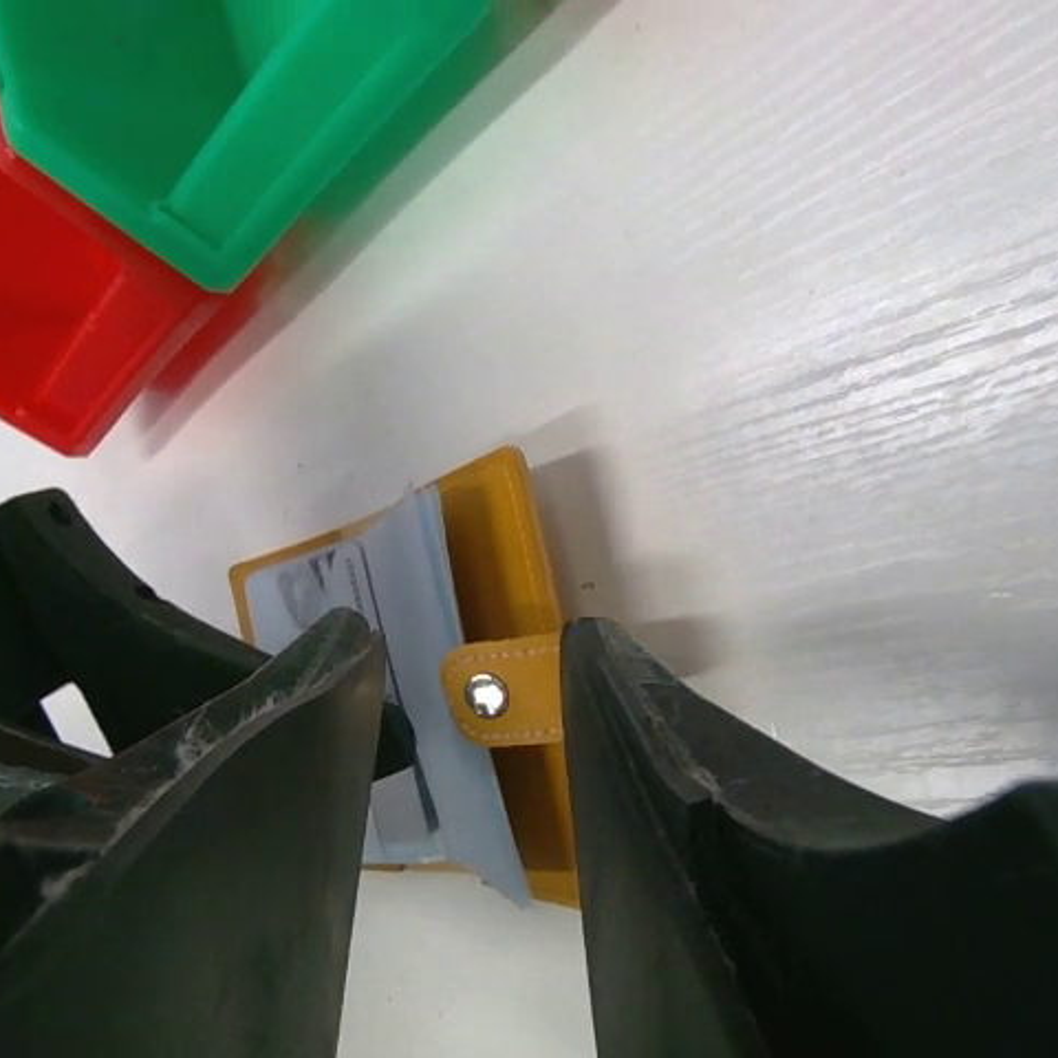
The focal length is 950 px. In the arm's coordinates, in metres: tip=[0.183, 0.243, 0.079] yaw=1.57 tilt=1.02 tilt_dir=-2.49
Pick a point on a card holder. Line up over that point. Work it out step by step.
Card holder: at (508, 662)
Where the gripper would land: (721, 580)
Error right in the image ≈ -0.026 m
Error up in the image ≈ -0.015 m
Image right, in the arm's axes = (cos(yaw), sin(yaw)) = (cos(1.57), sin(1.57)) = (0.001, 1.000)
Image up, in the arm's axes = (-sin(yaw), cos(yaw)) = (-1.000, 0.001)
Move = error right * image right + error up * image up = -0.026 * (0.001, 1.000) + (-0.015) * (-1.000, 0.001) = (0.015, -0.026) m
Target = tip + move = (0.183, 0.243) + (0.015, -0.026) = (0.198, 0.217) m
Distance to move = sqrt(0.015^2 + (-0.026)^2) = 0.030 m
Lined up before moving (within 0.02 m)? 0.030 >= 0.02, so no
